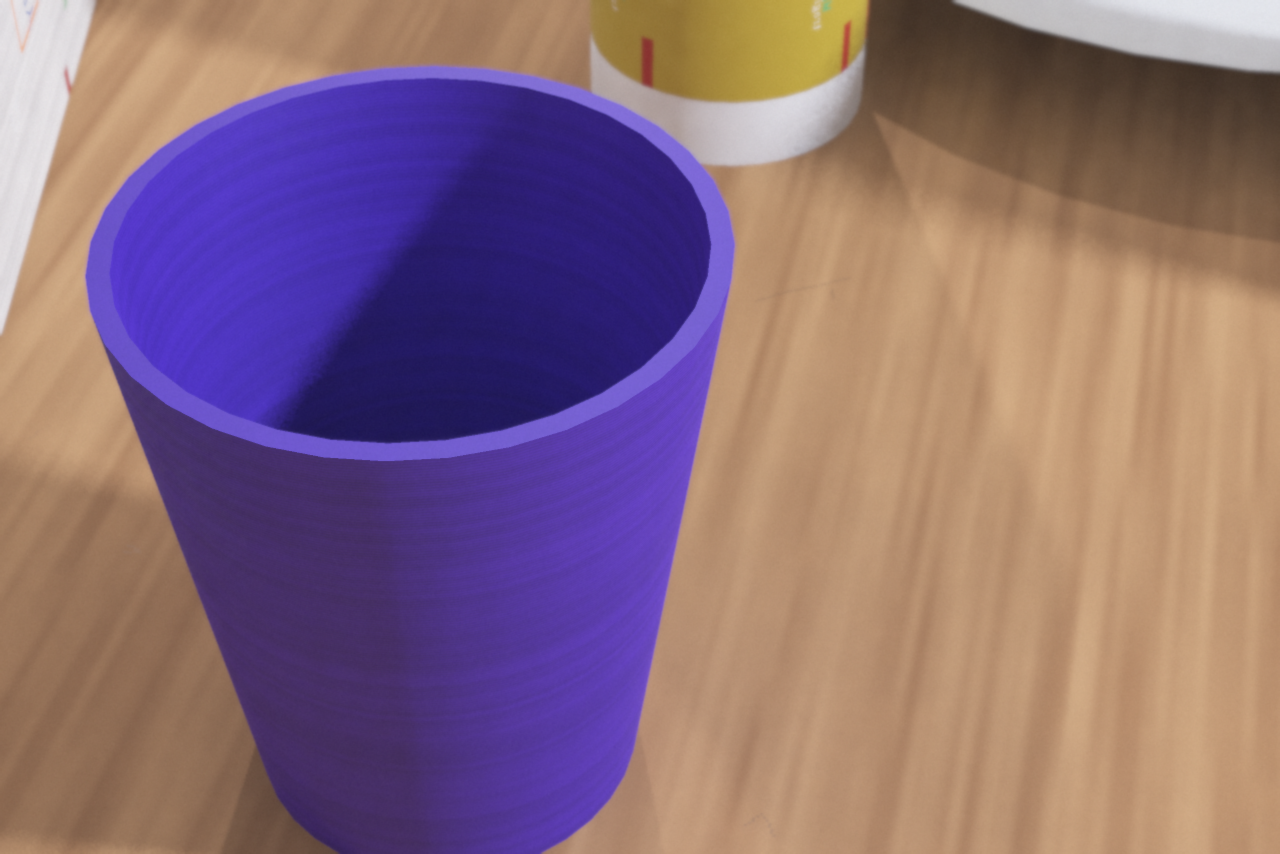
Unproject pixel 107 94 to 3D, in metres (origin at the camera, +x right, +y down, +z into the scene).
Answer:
(-0.111, -0.069, 0.481)

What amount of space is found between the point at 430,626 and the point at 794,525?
0.113 meters

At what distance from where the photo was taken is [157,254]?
30.5 cm

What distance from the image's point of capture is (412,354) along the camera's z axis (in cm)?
34.4

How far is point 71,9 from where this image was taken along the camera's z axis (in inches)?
19.02

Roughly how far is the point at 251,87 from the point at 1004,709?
220mm

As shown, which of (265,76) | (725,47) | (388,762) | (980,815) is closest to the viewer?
(388,762)

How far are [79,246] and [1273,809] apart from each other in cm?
24.3

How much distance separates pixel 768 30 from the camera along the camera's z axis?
443 millimetres

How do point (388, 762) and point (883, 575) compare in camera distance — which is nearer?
point (388, 762)

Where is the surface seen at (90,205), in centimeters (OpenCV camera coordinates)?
(-10.8, -4.3, 45.2)

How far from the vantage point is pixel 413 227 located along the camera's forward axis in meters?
0.332

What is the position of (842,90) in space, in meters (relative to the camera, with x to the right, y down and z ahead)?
(0.041, -0.068, 0.465)

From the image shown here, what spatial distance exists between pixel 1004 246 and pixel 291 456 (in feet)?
0.704

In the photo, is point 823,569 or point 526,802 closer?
point 526,802

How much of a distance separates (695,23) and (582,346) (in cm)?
12.7

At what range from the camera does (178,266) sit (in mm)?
310

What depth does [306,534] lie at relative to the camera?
0.898 feet

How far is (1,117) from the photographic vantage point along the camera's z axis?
424 millimetres

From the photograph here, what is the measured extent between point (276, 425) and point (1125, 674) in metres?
0.137

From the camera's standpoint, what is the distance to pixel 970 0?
1.530ft

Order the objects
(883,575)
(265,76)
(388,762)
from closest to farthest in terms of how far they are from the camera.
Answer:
(388,762) → (883,575) → (265,76)

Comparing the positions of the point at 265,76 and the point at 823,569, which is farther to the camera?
the point at 265,76
